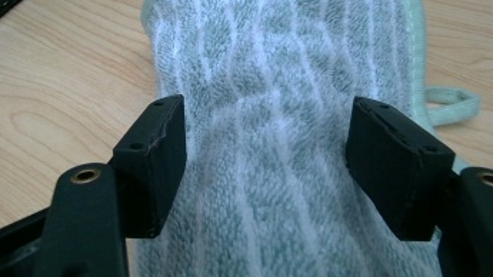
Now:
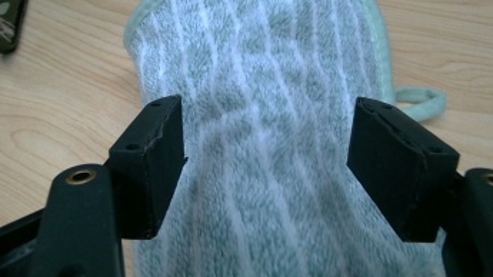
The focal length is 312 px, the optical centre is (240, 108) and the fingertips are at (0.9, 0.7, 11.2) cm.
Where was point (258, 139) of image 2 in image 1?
[278, 128]
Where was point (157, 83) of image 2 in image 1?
[171, 62]
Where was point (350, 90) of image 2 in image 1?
[379, 83]
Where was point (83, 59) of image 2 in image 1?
[90, 40]
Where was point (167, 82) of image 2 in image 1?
[181, 61]
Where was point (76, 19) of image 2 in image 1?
out of view
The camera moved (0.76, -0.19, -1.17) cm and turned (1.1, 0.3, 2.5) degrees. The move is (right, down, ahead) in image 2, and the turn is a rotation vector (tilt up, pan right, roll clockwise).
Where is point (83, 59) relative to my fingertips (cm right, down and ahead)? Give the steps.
In image 1: (90, 40)
Lens distortion: small
Corrected for the turn = (90, 40) rotated by (-1.1, -0.3, -2.5) degrees = (86, 53)
Disparity in y = 53 − 59 = -6 px, too small to triangulate
Estimated depth ≈ 20.4 cm
Right of the camera = (x − centre x) × depth / focal length = (83 − 240) × 20.4 / 312 = -10.3 cm
Down from the camera = (y − centre y) × depth / focal length = (59 − 108) × 20.4 / 312 = -3.2 cm
Offset = (right, down, depth) − fingertips = (-10.3, -3.2, 20.4) − (0.9, 0.7, 11.2) = (-11.2, -3.9, 9.2) cm
Between the fingers? no
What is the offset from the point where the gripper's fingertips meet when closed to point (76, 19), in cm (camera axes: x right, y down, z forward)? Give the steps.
In image 1: out of view, so can't triangulate
Estimated depth ≈ 23.2 cm
Right of the camera ≈ -12.4 cm
Down from the camera ≈ -6.7 cm
Offset = (right, down, depth) − fingertips = (-12.4, -6.7, 23.2) − (0.9, 0.7, 11.2) = (-13.3, -7.4, 12.0) cm
Between the fingers? no
